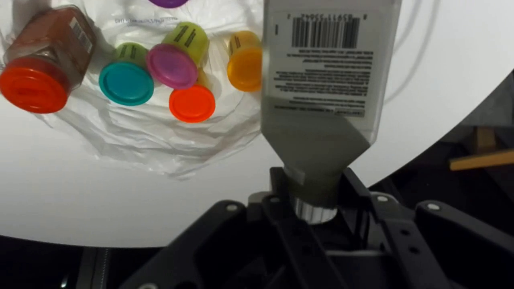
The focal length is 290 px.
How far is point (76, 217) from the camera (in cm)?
55.3
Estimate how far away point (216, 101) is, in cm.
38.6
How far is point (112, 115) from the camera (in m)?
0.347
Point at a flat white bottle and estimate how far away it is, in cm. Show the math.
Pixel: (321, 72)
Opposite edges: (261, 100), (382, 105)
Size in the image = sqrt((382 - 261)^2 + (105 - 100)^2) = 121 px
Physical size ≈ 5.4 cm
Distance from the camera = focal length * physical size / size in the image = 290 * 5.4 / 121 = 12.9 cm
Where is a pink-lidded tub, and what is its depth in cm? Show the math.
Pixel: (174, 64)
Opposite edges: (158, 80), (205, 33)
Size in the image = sqrt((205 - 158)^2 + (80 - 33)^2) = 66 px
Physical size ≈ 7.1 cm
Distance from the camera = focal length * physical size / size in the image = 290 * 7.1 / 66 = 31.2 cm
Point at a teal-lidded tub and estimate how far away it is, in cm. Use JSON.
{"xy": [127, 80], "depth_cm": 29.3}
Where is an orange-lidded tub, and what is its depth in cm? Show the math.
Pixel: (192, 104)
Opposite edges: (176, 117), (210, 87)
Size in the image = sqrt((210 - 176)^2 + (117 - 87)^2) = 45 px
Physical size ≈ 5.3 cm
Distance from the camera = focal length * physical size / size in the image = 290 * 5.3 / 45 = 34.2 cm
